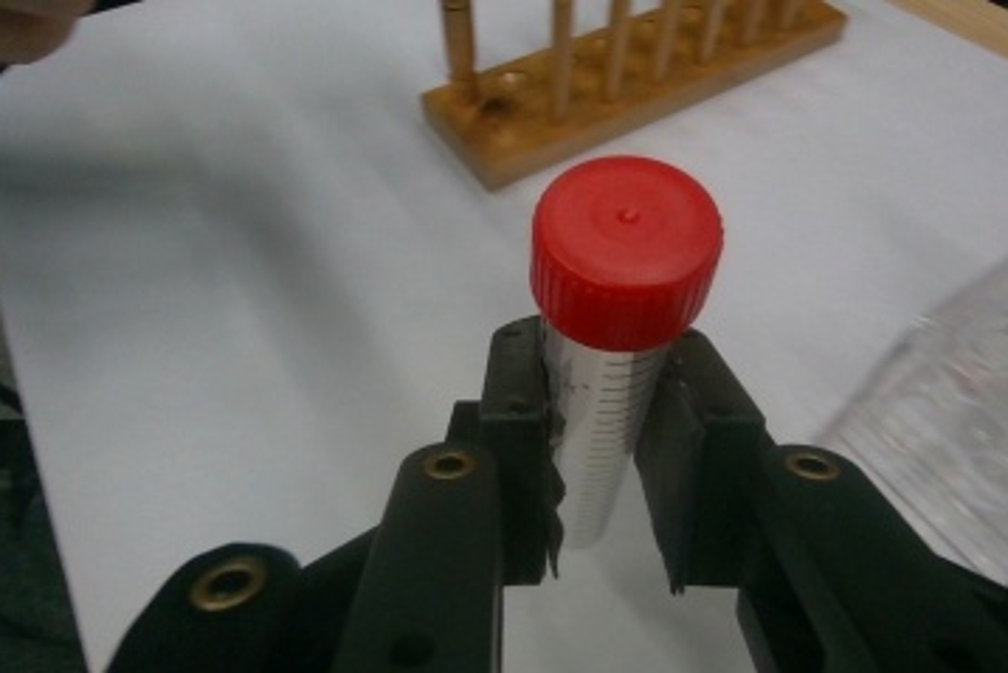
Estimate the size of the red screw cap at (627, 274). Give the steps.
Real size ≈ 2.2 cm
Opposite edges: (627, 159), (627, 350)
Size in the image = 350 − 159 = 191 px
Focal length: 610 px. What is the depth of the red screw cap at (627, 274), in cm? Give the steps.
Depth = focal length × real size ÷ size in the image = 610 × 2.2 ÷ 191 = 7.0 cm
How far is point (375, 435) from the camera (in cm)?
21.5
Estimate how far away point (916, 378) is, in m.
0.16
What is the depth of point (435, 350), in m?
0.23
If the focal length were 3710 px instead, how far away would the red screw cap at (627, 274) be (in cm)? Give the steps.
Depth = focal length × real size ÷ size in the image = 3710 × 2.2 ÷ 191 = 42.7 cm
